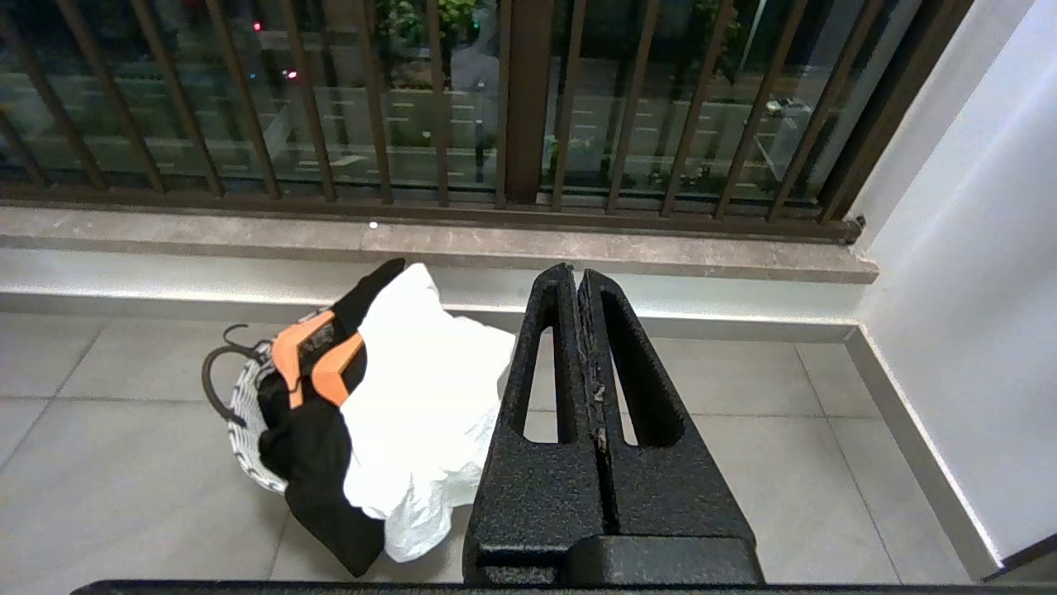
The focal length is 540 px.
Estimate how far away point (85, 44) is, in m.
0.956
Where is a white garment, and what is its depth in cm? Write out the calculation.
Pixel: (419, 410)
Opposite edges: (386, 551), (442, 309)
Size in pixels = √((442 − 386)² + (551 − 309)²) = 248 px
Physical size ≈ 37.5 cm
Distance = focal length × physical size ÷ size in pixels = 540 × 37.5 ÷ 248 = 81.7 cm
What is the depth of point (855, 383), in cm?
133.9
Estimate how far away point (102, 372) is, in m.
1.231
